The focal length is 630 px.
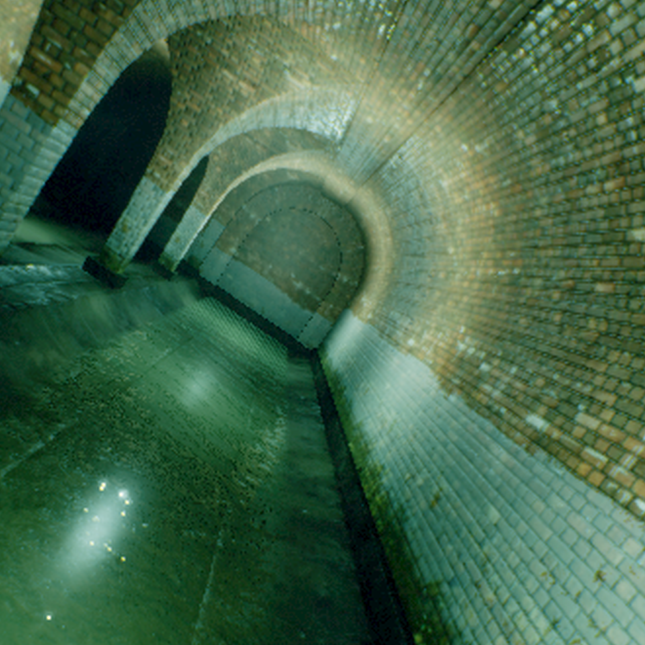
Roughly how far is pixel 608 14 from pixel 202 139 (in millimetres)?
6862

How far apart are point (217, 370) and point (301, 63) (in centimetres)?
574

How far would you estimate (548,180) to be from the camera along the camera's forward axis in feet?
19.7

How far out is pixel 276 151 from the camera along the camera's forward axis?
563 inches

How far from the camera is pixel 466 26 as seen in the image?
5.35 metres

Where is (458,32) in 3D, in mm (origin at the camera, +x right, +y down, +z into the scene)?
(1054, -2326, 5510)

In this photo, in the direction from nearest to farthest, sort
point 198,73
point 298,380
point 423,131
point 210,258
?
point 423,131
point 198,73
point 298,380
point 210,258

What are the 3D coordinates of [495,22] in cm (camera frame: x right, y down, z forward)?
(123, -218, 504)

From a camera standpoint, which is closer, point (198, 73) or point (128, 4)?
point (128, 4)

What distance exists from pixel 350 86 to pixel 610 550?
6.87 metres

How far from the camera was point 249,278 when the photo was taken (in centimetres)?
2045

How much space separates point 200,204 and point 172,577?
1171 cm

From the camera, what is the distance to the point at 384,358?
36.0ft

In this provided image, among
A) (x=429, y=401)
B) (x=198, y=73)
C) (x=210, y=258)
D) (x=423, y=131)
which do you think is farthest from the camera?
(x=210, y=258)

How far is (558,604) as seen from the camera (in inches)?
139

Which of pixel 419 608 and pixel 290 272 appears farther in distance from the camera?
pixel 290 272

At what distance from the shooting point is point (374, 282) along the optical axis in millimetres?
16834

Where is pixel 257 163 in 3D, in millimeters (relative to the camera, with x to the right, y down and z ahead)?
(-1594, -3591, 14662)

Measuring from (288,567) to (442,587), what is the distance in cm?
149

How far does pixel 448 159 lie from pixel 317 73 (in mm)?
2094

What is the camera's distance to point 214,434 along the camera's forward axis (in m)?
8.27

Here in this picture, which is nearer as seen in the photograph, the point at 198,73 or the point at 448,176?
the point at 448,176

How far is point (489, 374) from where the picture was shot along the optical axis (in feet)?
21.0
